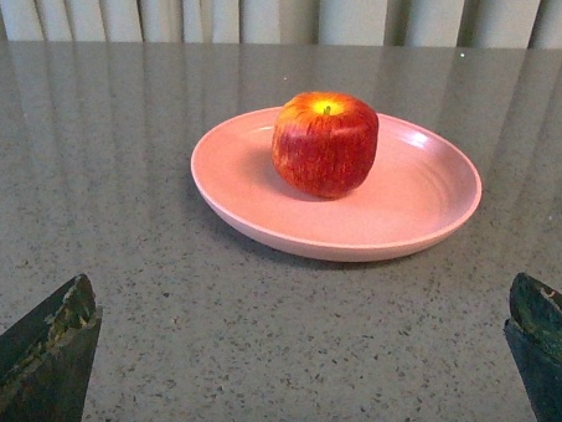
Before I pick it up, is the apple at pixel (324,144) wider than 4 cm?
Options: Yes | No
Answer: Yes
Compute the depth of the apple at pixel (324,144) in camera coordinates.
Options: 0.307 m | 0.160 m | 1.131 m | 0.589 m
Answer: 0.307 m
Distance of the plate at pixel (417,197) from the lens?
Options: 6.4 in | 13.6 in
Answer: 13.6 in
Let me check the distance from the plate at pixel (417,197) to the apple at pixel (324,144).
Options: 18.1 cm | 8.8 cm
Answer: 8.8 cm
